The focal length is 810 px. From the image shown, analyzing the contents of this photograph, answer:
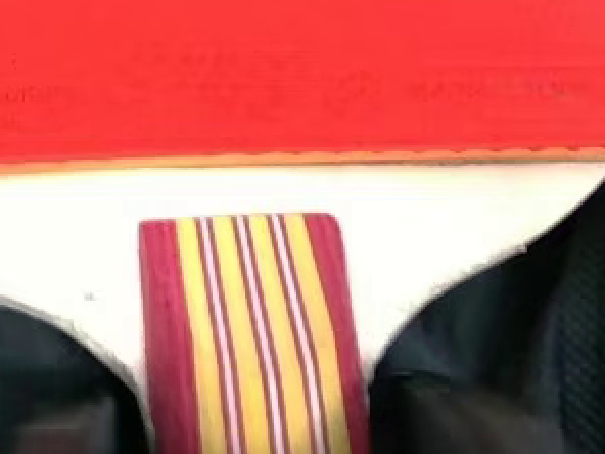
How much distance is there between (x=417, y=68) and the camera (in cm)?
12.4

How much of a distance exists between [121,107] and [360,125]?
1.32 inches

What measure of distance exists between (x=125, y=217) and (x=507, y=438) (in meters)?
0.055

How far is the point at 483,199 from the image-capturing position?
0.122 metres

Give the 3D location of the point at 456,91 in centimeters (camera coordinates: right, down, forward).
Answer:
(2.2, -1.9, 12.5)

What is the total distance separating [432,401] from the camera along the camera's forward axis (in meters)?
0.087

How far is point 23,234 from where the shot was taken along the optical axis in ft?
0.338

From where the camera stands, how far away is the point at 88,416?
80mm

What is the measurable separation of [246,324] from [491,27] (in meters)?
0.061

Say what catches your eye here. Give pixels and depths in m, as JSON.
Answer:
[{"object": "paddle", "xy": [168, 64], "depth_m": 0.114}]

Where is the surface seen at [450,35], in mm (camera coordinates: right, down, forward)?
(21, -27, 127)

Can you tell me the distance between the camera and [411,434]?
0.294 ft

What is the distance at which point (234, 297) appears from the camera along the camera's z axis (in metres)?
0.101

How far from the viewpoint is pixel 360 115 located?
4.69 inches

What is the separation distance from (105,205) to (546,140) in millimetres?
65
